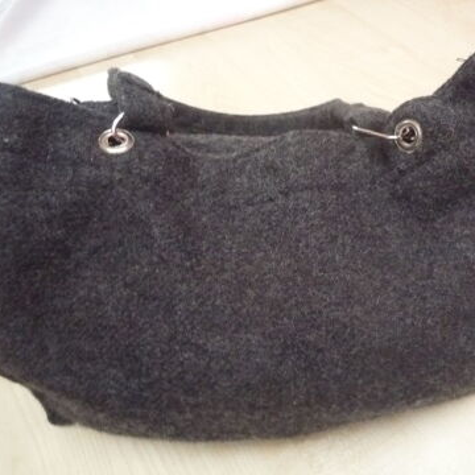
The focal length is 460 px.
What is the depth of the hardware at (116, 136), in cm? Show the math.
Endpoints: (124, 114), (98, 144)
True span ≈ 2.5 cm
Apparent span = √((124 - 98)² + (144 - 114)²) = 40 px
Distance = focal length · true span / apparent span = 460 · 2.5 / 40 = 28.8 cm
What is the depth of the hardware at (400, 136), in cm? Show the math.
Endpoints: (354, 124), (416, 149)
True span ≈ 4.4 cm
Apparent span = √((416 - 354)² + (149 - 124)²) = 67 px
Distance = focal length · true span / apparent span = 460 · 4.4 / 67 = 30.2 cm
